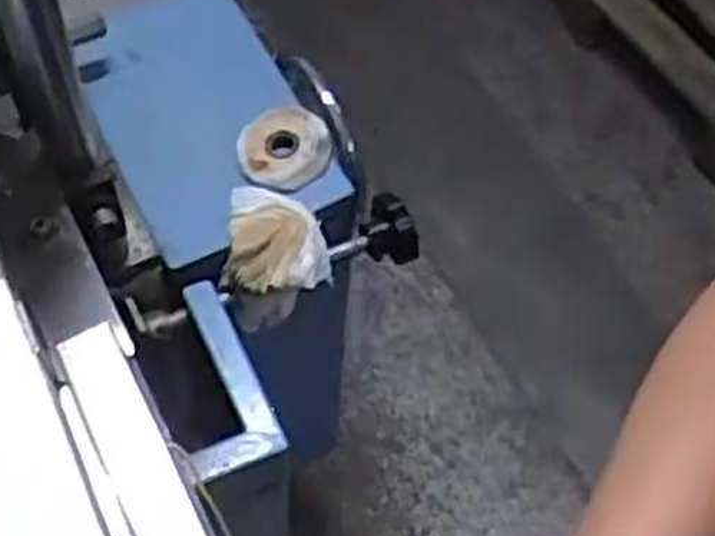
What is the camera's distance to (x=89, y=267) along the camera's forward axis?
1.989 ft

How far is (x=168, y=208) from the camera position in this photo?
37.04 inches

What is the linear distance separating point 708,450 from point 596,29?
4.216 ft

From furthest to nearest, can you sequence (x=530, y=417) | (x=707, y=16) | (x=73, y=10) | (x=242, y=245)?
1. (x=707, y=16)
2. (x=530, y=417)
3. (x=73, y=10)
4. (x=242, y=245)

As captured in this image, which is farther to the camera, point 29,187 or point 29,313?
point 29,187

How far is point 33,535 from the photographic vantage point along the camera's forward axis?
19.42 inches

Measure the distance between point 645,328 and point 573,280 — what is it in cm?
14.9

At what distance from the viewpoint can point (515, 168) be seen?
1534 millimetres

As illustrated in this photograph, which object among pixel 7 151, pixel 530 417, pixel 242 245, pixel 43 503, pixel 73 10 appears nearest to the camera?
pixel 43 503

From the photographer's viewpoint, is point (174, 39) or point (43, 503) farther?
point (174, 39)

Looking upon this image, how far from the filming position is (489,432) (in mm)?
1436

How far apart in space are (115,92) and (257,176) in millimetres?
163

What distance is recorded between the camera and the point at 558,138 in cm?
156.6

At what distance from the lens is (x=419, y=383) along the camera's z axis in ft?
4.79

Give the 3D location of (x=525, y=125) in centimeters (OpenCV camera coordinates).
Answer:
(24.6, -21.3, 157.1)

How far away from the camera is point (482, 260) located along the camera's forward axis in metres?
1.57

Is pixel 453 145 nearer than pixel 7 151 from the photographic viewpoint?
No

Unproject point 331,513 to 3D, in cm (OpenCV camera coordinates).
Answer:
(-3.7, 32.7, 136.8)

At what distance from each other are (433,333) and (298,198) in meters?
0.74

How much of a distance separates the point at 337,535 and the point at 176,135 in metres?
0.67

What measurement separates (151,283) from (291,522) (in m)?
0.69

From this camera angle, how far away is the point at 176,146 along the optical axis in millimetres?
914

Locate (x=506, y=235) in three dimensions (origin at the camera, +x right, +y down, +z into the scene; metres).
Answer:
(0.217, -0.048, 1.558)
